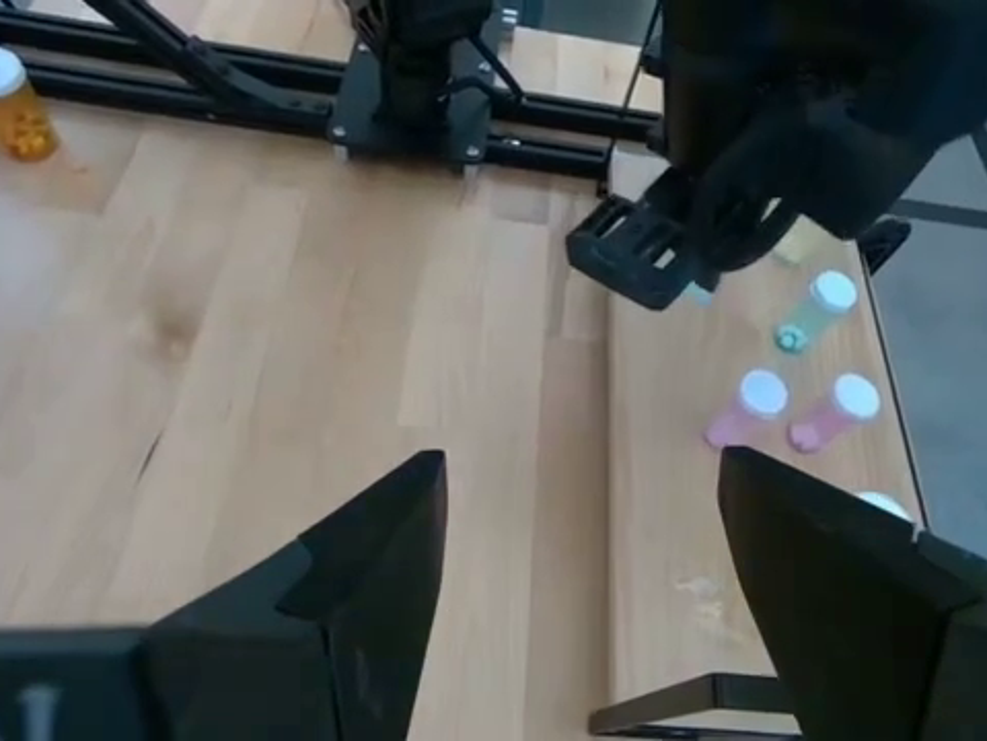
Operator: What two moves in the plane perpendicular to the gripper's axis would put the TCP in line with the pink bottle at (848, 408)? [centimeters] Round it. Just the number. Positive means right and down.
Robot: 17, 10
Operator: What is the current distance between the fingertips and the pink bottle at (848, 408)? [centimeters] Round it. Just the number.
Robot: 31
